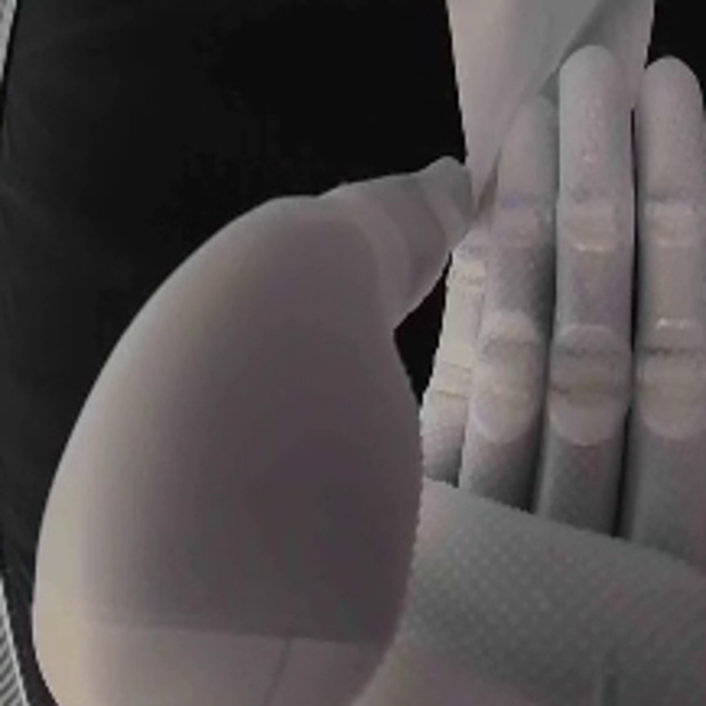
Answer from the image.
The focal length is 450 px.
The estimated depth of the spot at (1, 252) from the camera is 1027 millimeters.
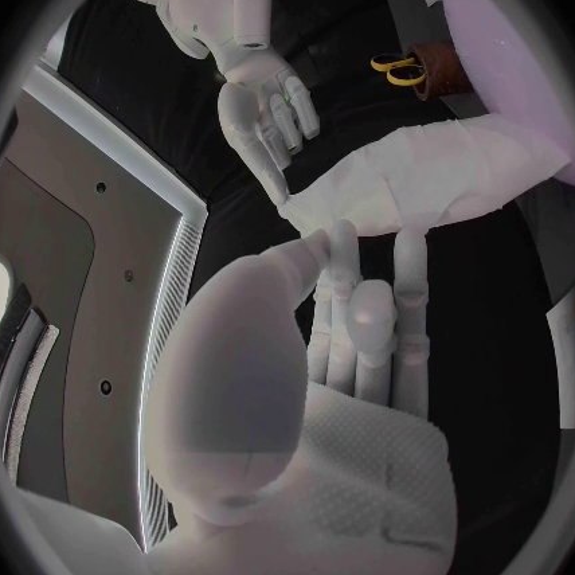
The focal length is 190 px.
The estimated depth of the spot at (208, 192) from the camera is 1449 millimeters.
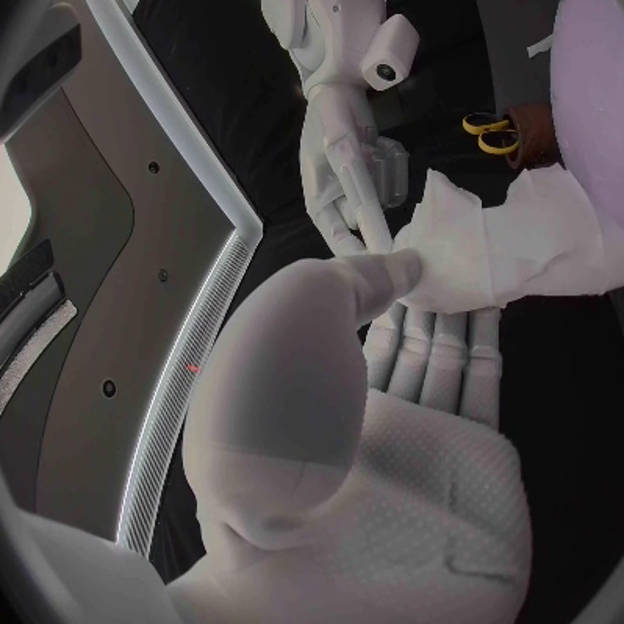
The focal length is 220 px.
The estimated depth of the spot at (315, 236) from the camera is 1181 millimeters.
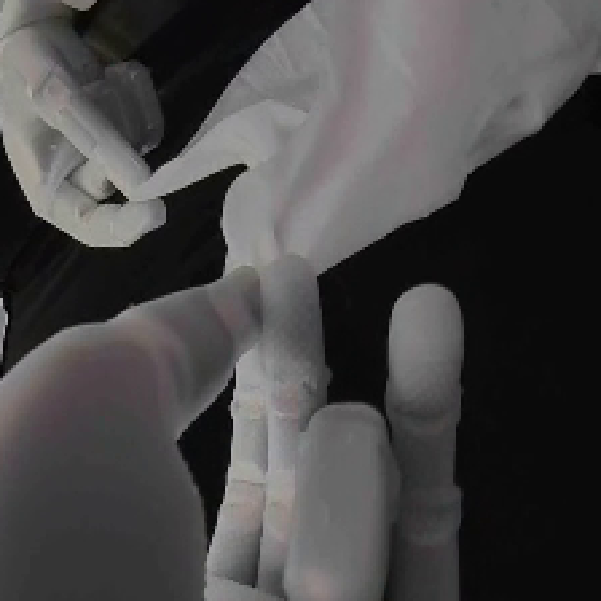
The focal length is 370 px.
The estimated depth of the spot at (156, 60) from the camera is 1104 millimeters.
